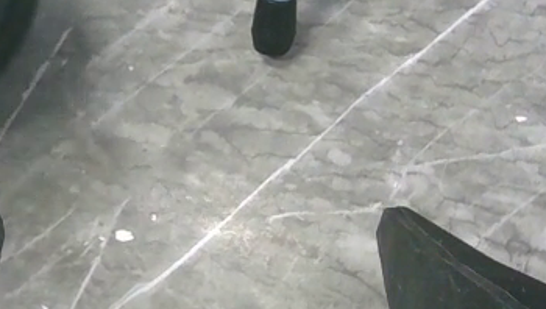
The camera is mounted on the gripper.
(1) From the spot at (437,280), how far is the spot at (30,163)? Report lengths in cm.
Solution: about 24.4 centimetres
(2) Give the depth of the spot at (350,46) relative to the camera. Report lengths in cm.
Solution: about 30.6 centimetres
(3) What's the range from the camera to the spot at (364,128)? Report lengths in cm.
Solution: about 29.1 centimetres
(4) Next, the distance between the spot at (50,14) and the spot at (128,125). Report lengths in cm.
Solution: about 8.1 centimetres
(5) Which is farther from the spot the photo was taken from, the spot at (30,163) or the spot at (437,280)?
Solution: the spot at (30,163)
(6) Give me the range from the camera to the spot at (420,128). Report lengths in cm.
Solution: about 28.7 centimetres
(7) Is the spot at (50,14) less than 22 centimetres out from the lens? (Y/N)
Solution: N
